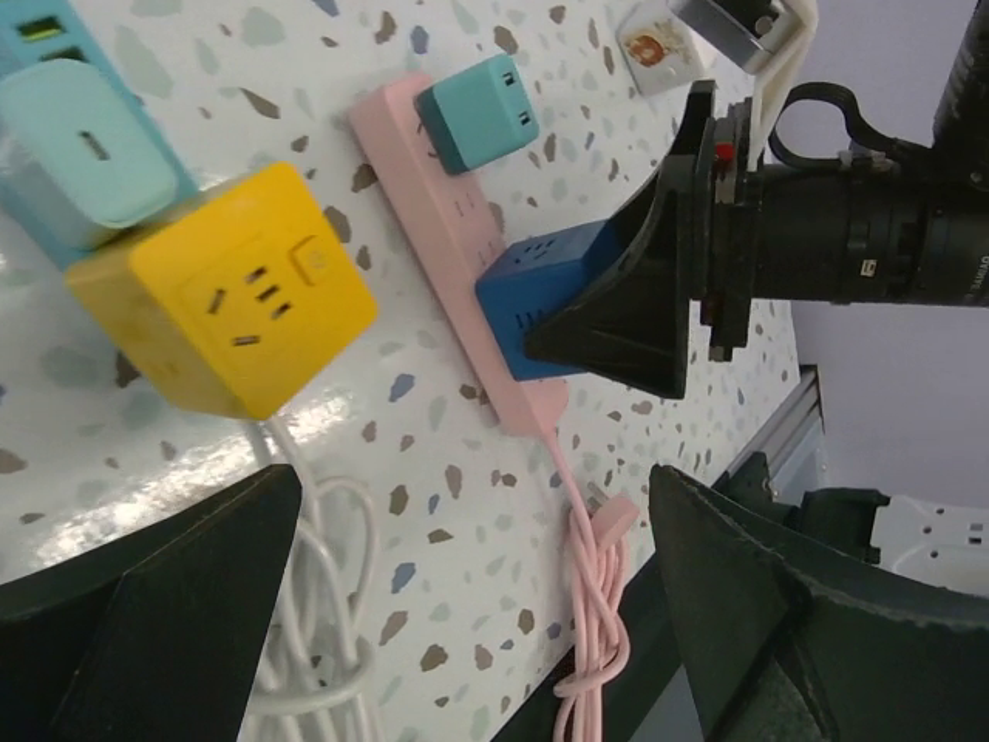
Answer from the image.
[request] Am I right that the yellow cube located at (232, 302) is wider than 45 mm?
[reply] Yep
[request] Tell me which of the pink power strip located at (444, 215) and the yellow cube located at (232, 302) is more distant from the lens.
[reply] The pink power strip
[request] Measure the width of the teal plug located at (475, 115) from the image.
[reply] 5.0 cm
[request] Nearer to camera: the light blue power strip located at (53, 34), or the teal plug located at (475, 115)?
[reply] The light blue power strip
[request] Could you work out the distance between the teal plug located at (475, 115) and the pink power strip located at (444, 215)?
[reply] 4.8 cm
